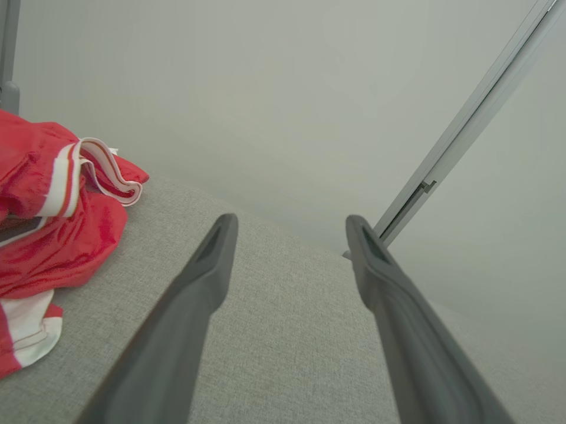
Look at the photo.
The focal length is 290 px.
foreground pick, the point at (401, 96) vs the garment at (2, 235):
the garment at (2, 235)
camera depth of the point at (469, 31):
53.2 centimeters
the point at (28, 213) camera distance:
17.1 centimeters
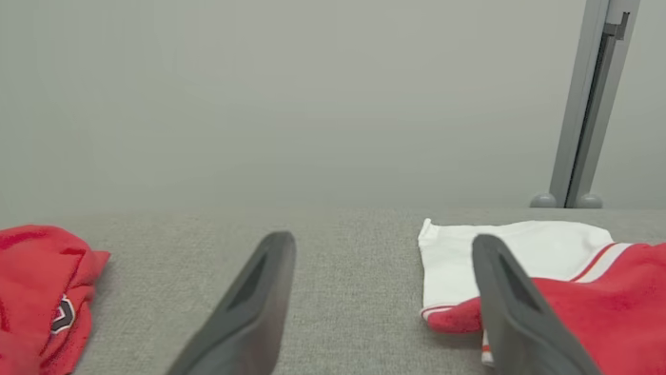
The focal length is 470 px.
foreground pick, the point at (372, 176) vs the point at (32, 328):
the point at (32, 328)
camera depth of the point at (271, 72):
65.0 centimeters
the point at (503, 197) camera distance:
68.8 centimeters
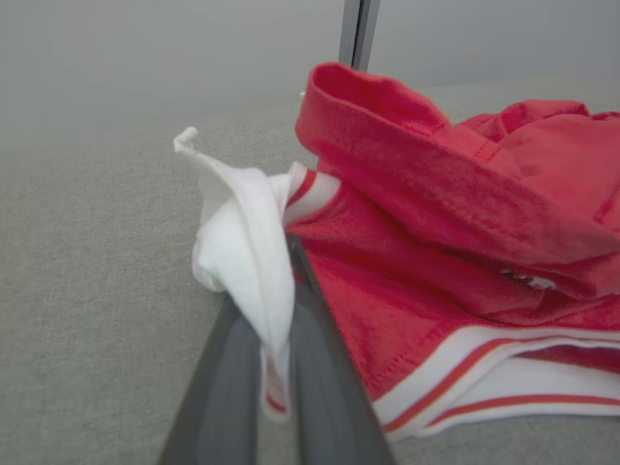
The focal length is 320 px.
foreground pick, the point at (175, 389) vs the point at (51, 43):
the point at (175, 389)
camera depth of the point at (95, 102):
51.5 centimeters
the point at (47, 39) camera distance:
42.8 centimeters
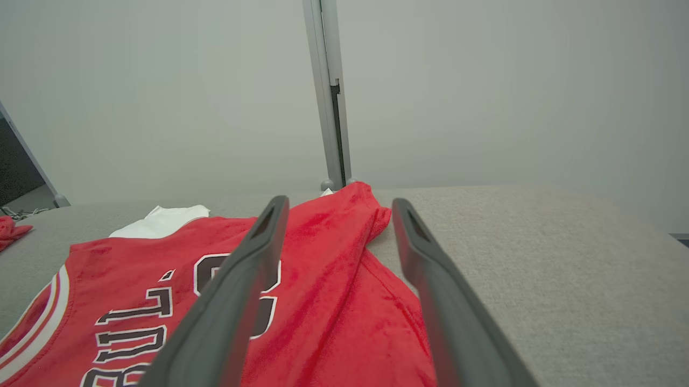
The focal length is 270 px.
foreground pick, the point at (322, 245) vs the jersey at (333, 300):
the jersey at (333, 300)
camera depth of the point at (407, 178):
69.1 centimeters
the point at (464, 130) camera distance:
61.0 centimeters
